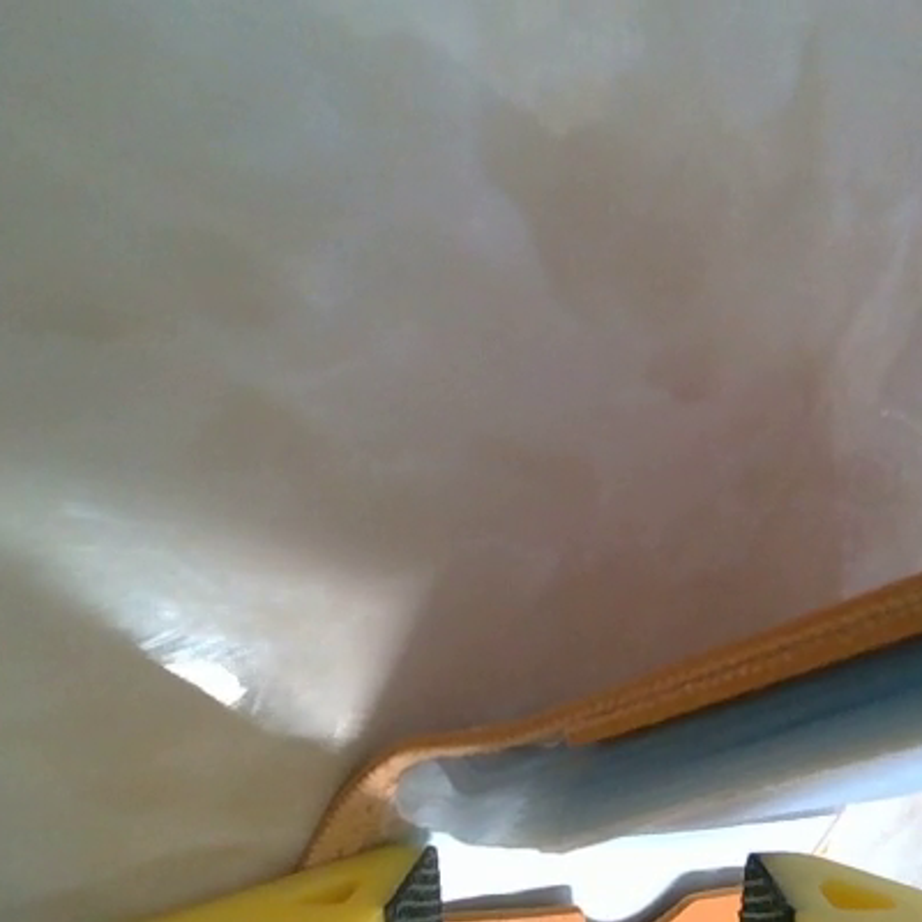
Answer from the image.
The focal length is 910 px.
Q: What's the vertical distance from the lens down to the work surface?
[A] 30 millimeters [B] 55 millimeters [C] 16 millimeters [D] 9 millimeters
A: [B] 55 millimeters
